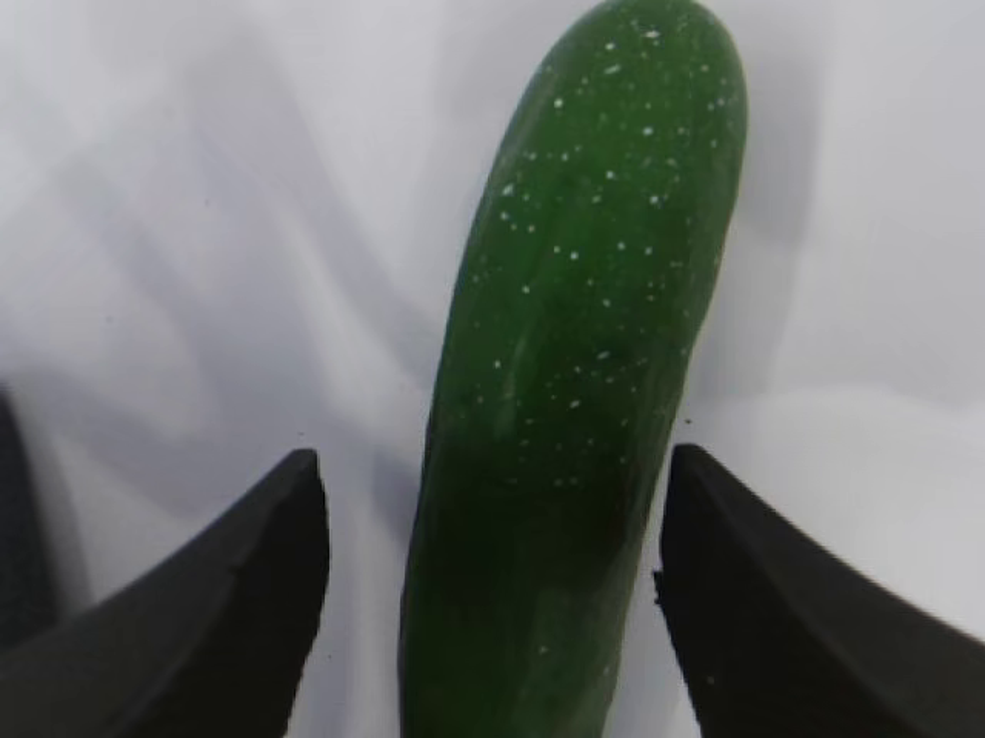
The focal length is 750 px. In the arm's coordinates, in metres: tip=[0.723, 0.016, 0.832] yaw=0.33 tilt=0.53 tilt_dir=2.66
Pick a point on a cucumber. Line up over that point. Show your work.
Cucumber: pixel (593, 252)
Going straight down, the gripper lands at: (505, 488)
Error right in the picture ≈ 0.015 m
Error up in the picture ≈ 0.039 m
Picture right, in the arm's axes = (cos(yaw), sin(yaw)) = (cos(0.33), sin(0.33)) = (0.946, 0.324)
Picture up, in the arm's axes = (-sin(yaw), cos(yaw)) = (-0.324, 0.946)
Move = error right × picture right + error up × picture up = 0.015 × (0.946, 0.324) + 0.039 × (-0.324, 0.946) = (0.002, 0.042) m
Goal = tip + move = (0.723, 0.016) + (0.002, 0.042) = (0.725, 0.058) m
Distance to move = √(0.002² + 0.042²) = 0.042 m
Already lined up (within 0.02 m)? 0.042 ≥ 0.02, so no
